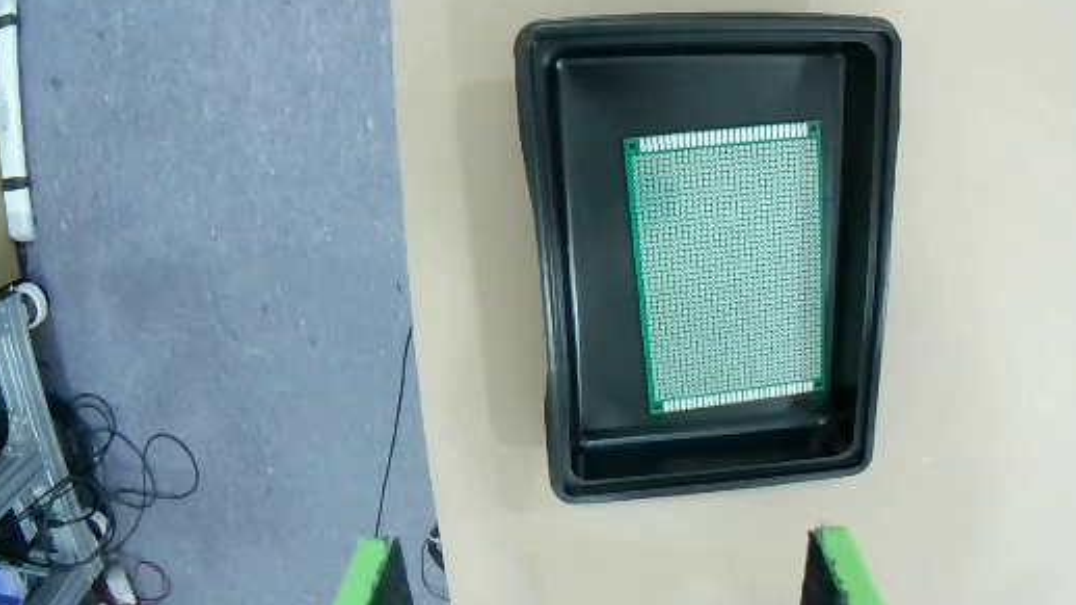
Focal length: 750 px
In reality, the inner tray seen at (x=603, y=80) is 5 inches wide.
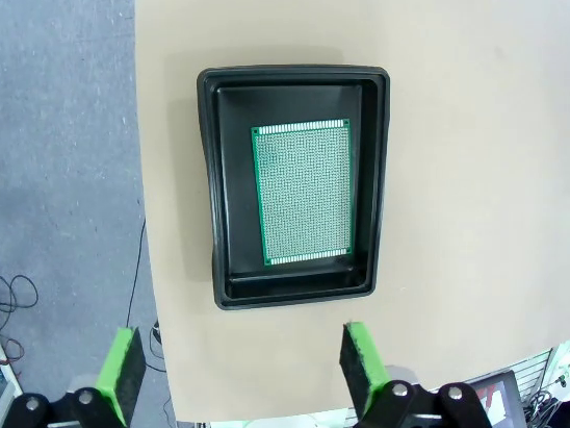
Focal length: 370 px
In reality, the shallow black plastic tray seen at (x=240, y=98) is 5 inches wide.
